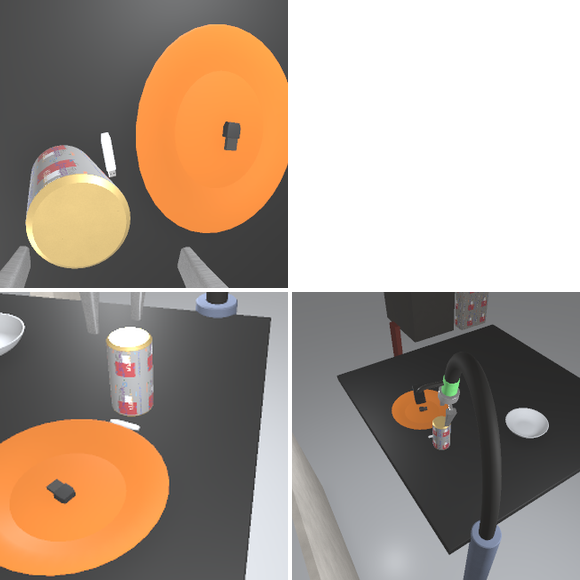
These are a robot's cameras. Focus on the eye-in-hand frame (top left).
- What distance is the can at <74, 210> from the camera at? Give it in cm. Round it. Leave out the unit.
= 15
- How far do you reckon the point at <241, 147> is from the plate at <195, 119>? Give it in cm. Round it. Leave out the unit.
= 9
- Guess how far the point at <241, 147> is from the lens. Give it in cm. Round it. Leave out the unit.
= 34
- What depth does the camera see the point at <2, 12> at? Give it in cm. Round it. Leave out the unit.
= 21
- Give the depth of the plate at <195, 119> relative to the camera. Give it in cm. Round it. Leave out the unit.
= 31
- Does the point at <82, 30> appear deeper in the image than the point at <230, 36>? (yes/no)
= No
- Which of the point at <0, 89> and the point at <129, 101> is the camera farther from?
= point at <129, 101>
